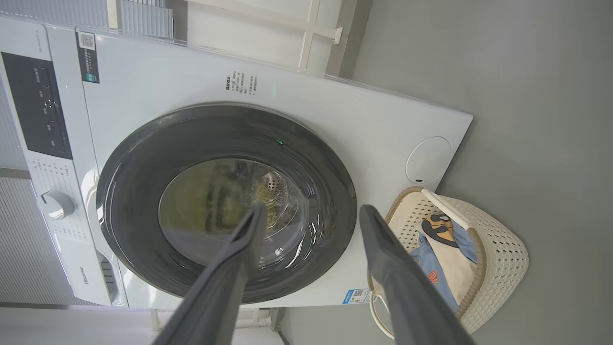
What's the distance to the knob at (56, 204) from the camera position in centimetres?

40.6 cm

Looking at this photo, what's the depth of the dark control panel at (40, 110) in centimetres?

34.2 cm

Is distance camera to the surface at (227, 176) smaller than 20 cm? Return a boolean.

false

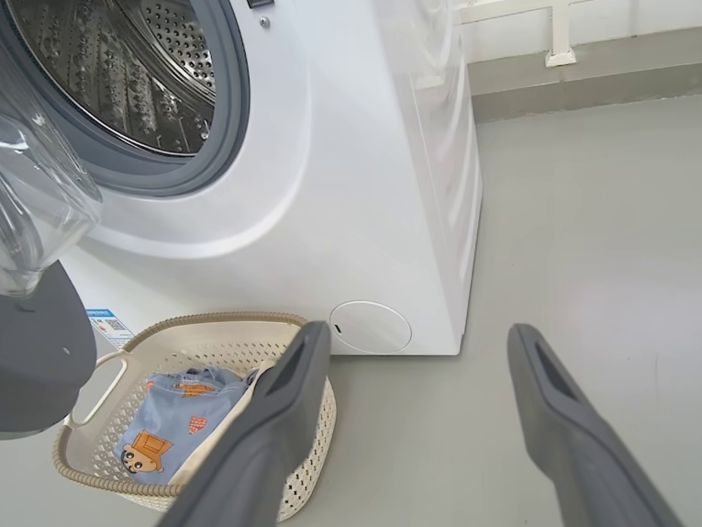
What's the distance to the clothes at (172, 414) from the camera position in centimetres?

54.9 cm

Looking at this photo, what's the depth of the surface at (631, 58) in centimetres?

105.0 cm

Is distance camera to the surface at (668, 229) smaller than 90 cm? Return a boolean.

true

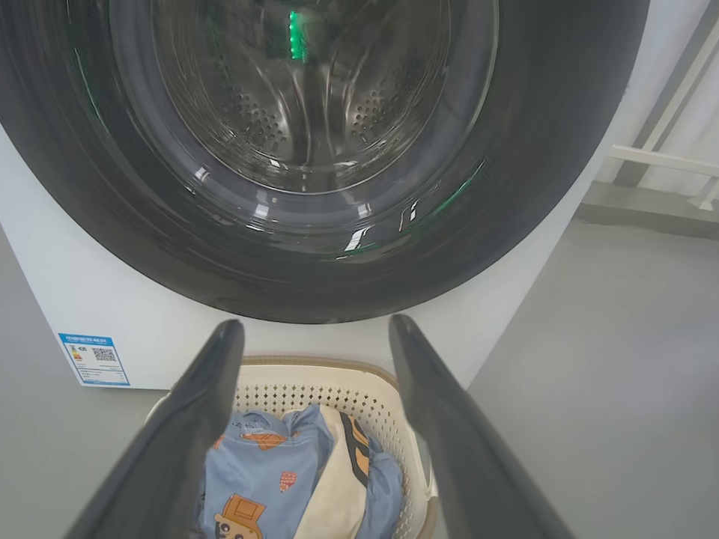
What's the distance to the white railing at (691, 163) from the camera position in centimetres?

137.9 cm

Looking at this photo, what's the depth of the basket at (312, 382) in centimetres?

48.3 cm

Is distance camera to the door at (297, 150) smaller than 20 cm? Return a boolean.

false

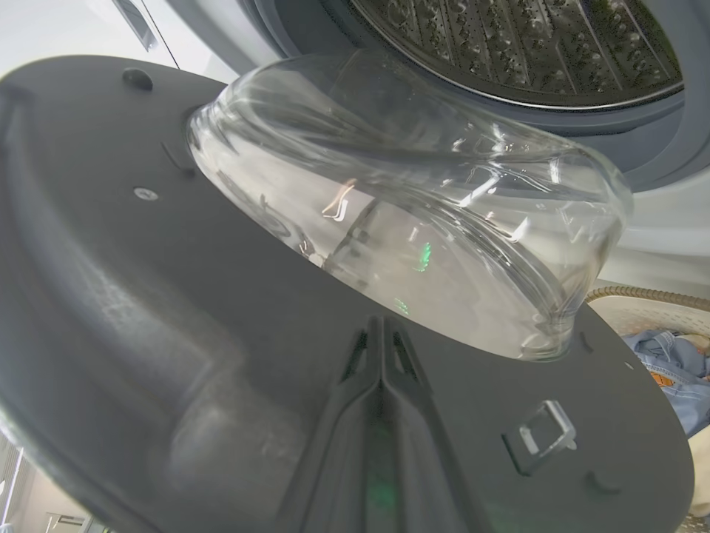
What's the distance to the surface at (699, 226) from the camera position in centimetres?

29.3 cm

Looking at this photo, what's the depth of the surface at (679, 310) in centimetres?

40.5 cm

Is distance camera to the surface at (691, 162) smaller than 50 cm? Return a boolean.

true

